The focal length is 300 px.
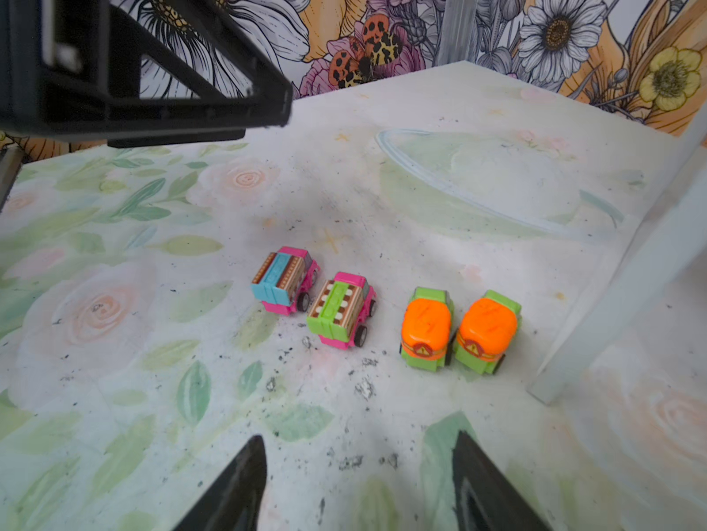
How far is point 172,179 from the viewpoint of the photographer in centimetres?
33.7

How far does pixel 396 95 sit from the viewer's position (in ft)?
1.554

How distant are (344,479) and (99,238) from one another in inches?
11.37

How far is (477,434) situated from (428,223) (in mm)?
164

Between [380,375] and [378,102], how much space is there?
402 mm

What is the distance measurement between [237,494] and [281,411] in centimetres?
10.0

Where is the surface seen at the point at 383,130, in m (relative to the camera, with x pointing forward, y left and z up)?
(0.394, -0.039, 0.163)

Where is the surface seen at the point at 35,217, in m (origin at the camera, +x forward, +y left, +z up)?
(0.301, 0.313, 0.044)

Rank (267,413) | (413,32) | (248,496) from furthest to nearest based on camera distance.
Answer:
(413,32) → (267,413) → (248,496)

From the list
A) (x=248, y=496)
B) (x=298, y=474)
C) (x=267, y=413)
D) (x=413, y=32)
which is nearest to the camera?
(x=248, y=496)

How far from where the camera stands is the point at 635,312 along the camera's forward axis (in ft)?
0.337

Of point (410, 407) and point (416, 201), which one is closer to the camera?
point (410, 407)

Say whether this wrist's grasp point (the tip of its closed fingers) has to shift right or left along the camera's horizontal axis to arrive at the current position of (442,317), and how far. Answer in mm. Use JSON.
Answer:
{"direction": "right", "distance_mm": 47}

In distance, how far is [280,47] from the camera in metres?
0.483

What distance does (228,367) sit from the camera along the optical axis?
184 millimetres

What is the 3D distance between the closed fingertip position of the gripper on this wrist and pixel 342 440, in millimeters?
69

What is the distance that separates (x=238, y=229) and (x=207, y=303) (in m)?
0.079

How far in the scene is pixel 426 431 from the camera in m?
0.153

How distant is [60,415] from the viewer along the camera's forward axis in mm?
170

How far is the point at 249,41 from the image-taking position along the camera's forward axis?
11.2 centimetres

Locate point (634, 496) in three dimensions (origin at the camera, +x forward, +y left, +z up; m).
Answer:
(0.130, -0.130, -0.100)

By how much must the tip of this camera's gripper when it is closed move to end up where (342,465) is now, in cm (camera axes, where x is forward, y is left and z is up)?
(5.3, 0.6, -3.9)

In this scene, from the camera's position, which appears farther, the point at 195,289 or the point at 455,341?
the point at 195,289

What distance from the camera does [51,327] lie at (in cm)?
21.2

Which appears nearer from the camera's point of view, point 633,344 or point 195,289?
point 633,344

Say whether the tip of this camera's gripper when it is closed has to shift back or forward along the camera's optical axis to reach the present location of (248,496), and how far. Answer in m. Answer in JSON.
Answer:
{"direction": "back", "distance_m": 0.017}

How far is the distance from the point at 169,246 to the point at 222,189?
8.4 cm
